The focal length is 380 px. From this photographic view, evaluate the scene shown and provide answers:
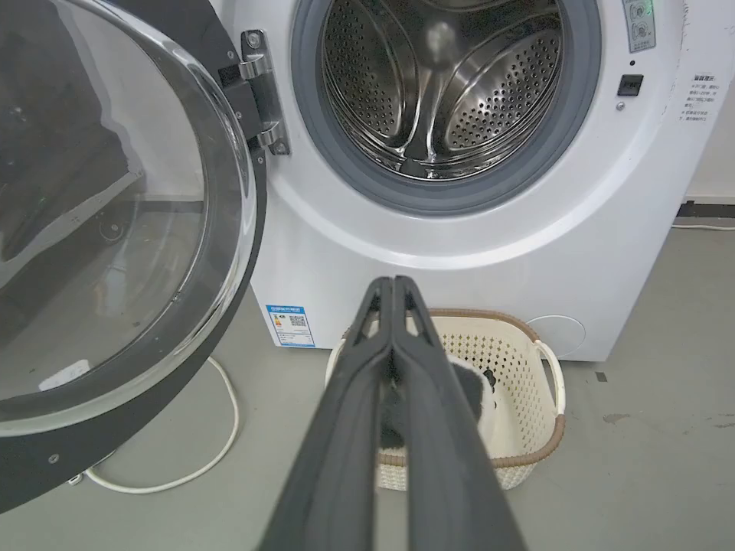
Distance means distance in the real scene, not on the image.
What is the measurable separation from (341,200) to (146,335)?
0.926ft

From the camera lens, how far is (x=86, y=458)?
36.0cm

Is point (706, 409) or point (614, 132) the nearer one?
point (614, 132)

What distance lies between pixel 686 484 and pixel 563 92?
0.569 meters

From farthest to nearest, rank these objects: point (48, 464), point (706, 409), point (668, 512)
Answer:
point (706, 409) > point (668, 512) > point (48, 464)

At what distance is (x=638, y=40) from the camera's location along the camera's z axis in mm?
335

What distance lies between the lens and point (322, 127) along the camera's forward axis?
18.14 inches

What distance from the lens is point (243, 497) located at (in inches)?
22.22

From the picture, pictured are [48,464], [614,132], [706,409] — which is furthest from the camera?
[706,409]

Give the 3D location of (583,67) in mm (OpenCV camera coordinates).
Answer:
(225, -219, 360)

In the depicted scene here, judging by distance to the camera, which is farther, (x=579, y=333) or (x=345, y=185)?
(x=579, y=333)

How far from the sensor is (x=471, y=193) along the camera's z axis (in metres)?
0.482

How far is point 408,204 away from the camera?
0.510 metres

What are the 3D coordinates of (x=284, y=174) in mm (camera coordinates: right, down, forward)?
(-111, -137, 510)

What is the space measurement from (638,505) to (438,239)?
464mm

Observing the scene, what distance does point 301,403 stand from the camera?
0.668 m

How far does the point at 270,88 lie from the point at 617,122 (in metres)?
0.400

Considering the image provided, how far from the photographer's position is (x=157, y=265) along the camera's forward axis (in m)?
0.373

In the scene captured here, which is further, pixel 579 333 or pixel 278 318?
pixel 278 318

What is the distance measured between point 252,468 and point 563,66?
0.689 m

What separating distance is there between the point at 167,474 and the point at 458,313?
519mm

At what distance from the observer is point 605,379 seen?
62.6 centimetres

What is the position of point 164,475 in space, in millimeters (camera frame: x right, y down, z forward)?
(-314, 312, 606)
